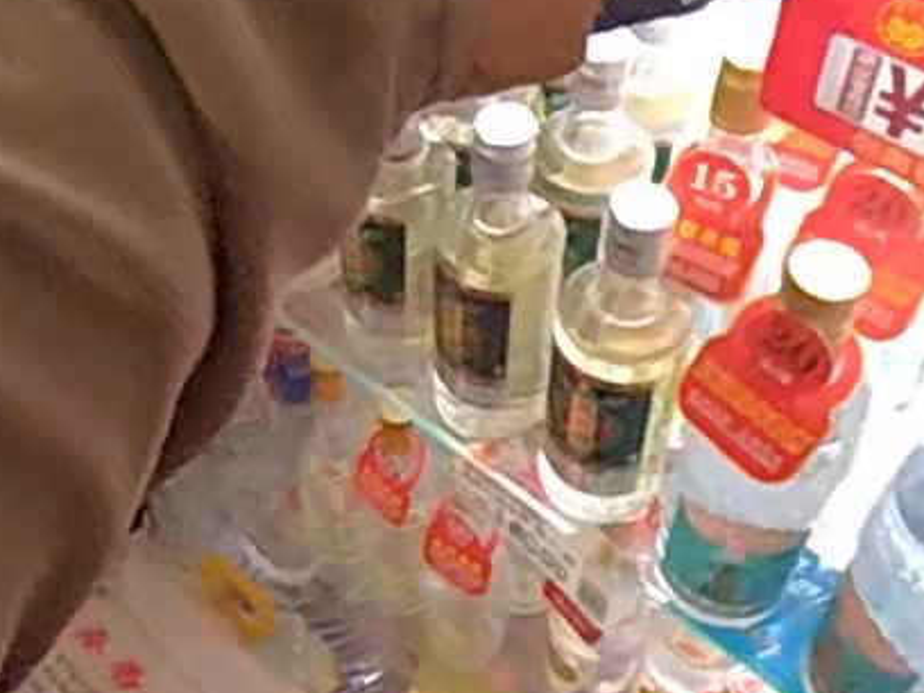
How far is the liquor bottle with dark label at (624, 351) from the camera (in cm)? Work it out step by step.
Opposite edges: (656, 183), (575, 518)
Actual span ≈ 17.2 cm
Span in pixels = √((656 - 575)² + (518 - 183)²) = 345 px
Focal length ≈ 1270 px
Distance from the camera = focal length · actual span / span in pixels = 1270 · 17.2 / 345 = 63.3 cm
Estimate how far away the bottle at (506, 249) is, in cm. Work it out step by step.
Opposite edges: (514, 101), (476, 440)
Actual span ≈ 18.0 cm
Span in pixels = √((514 - 476)² + (440 - 101)²) = 341 px
Distance from the camera = focal length · actual span / span in pixels = 1270 · 18.0 / 341 = 67.0 cm
